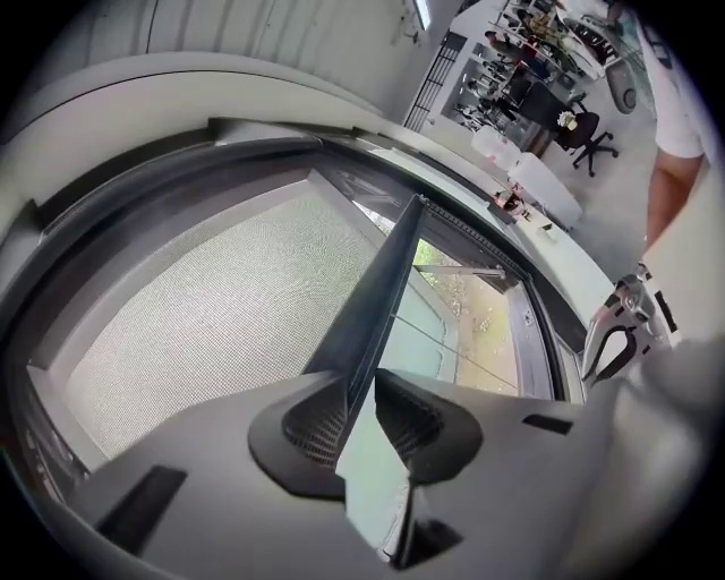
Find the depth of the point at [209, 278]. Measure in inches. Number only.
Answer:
9.5
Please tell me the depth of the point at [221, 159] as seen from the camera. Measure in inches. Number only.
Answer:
8.2
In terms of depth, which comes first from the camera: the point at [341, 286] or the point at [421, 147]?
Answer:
point at [341, 286]
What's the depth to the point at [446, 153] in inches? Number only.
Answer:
78.4
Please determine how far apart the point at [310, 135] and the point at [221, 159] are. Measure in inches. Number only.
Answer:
13.7
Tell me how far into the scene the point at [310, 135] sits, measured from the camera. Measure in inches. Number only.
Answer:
16.7
